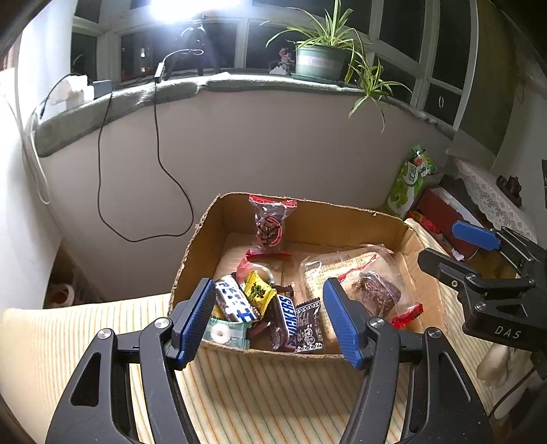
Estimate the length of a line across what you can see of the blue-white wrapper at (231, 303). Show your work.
Real span: about 2.5 cm
Edge pixels: (222, 310), (245, 295)
Apparent span = sqrt((245 - 222)^2 + (310 - 295)^2) = 27 px
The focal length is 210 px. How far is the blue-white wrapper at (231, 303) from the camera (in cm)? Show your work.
Distance = focal length * real span / apparent span = 210 * 2.5 / 27 = 19.4 cm
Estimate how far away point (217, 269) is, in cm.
23.5
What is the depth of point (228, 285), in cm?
19.6
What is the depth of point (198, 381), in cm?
14.5
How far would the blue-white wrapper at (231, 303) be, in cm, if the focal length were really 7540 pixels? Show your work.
Distance = focal length * real span / apparent span = 7540 * 2.5 / 27 = 698.1 cm
